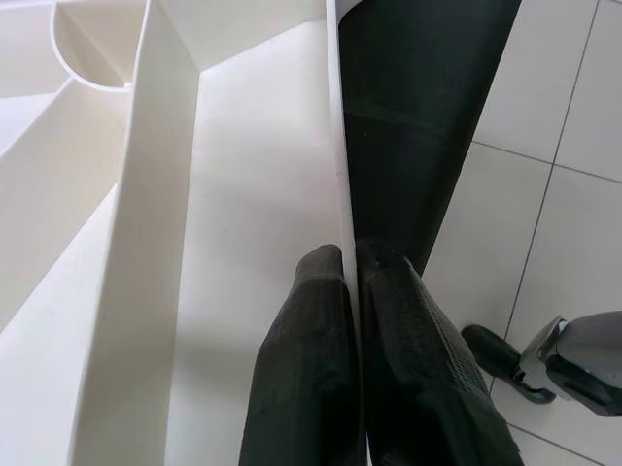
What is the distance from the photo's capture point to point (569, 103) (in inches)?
34.41

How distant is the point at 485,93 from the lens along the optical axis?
0.199m

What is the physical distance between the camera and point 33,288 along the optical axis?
0.175 m

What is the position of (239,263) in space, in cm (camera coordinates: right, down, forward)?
(-2.9, 1.3, 15.3)

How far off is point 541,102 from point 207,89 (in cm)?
91.3

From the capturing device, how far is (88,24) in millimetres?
174

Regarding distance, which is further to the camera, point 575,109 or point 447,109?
point 575,109

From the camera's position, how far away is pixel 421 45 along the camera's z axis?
0.189 m

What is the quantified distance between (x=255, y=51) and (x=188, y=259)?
112 millimetres

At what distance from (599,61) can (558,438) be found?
78.6 cm

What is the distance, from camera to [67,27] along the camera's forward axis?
173 mm

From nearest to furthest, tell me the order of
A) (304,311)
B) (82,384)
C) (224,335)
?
(304,311), (82,384), (224,335)

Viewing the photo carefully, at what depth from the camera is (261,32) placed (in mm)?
196

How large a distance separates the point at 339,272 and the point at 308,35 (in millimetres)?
154

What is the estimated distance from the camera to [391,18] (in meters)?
0.196

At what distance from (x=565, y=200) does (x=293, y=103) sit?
0.867m

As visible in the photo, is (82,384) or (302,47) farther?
(302,47)

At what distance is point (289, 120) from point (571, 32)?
1.043m

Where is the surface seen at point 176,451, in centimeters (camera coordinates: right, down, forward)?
(-4.5, 7.2, 12.7)

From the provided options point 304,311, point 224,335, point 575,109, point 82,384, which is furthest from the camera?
point 575,109

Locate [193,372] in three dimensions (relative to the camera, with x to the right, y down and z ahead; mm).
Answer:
(-42, 50, 138)

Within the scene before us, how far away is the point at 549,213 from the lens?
849 millimetres
